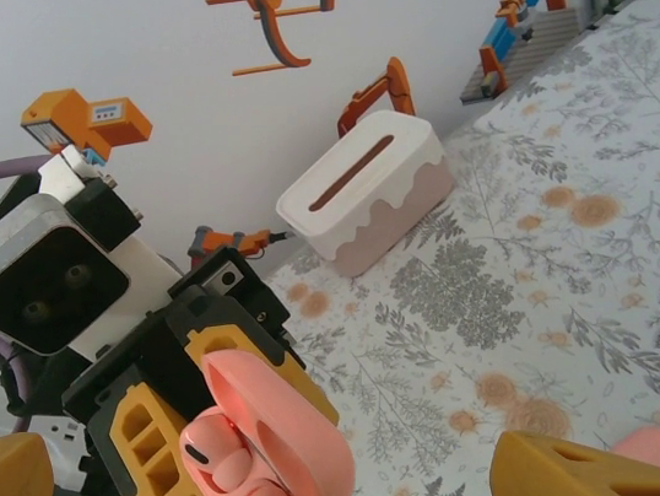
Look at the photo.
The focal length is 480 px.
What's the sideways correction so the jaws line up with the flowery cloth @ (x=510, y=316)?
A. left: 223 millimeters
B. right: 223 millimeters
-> B
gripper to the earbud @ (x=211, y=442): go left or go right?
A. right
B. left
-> B
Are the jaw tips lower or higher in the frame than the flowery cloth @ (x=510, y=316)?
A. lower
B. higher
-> A
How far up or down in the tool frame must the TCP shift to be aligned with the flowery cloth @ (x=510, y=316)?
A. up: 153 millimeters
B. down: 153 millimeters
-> B
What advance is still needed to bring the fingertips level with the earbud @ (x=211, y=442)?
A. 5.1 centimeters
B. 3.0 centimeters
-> B
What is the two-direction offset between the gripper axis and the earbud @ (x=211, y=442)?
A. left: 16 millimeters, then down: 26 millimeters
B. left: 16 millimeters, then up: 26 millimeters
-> A
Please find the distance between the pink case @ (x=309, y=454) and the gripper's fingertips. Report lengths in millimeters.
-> 14 millimeters
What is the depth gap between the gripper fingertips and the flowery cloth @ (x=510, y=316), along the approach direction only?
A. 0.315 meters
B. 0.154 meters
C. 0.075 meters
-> A
